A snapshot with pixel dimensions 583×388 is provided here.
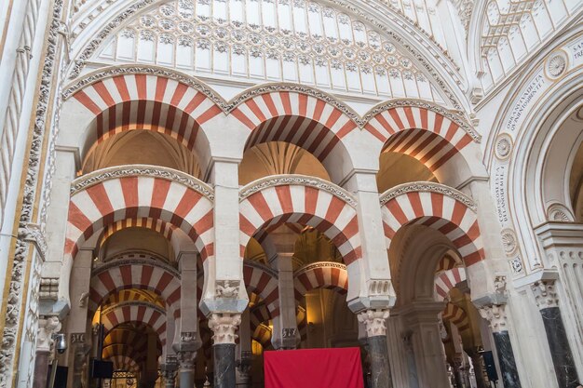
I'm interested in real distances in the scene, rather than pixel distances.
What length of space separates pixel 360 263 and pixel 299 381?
186cm

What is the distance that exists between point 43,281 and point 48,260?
25 centimetres

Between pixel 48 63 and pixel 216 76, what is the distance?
3.44 m

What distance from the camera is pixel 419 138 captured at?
8.57 m

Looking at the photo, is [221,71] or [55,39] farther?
[221,71]

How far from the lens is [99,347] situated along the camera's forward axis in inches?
350

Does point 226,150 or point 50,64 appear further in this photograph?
point 226,150

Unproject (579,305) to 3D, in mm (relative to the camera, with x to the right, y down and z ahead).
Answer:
(4137, 1604, 6879)

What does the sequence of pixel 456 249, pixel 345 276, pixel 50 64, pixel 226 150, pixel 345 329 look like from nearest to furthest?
pixel 50 64 → pixel 226 150 → pixel 456 249 → pixel 345 276 → pixel 345 329

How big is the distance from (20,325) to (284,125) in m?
5.16

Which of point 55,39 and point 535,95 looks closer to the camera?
point 55,39

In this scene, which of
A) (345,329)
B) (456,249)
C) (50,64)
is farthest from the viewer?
(345,329)

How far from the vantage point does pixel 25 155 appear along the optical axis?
12.2 feet

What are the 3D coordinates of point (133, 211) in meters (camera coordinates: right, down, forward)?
(-2.14, 0.24, 6.51)

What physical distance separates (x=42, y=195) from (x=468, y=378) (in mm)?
15924

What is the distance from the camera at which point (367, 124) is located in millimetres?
8023

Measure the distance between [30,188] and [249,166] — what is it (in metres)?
7.08

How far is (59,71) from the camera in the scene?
5039 millimetres

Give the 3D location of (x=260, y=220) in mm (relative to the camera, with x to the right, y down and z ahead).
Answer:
(-449, 389, 6902)

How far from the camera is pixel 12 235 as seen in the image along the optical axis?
3.48m

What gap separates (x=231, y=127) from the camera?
7.23m

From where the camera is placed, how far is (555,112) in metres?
7.27

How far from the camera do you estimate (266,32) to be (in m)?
8.45
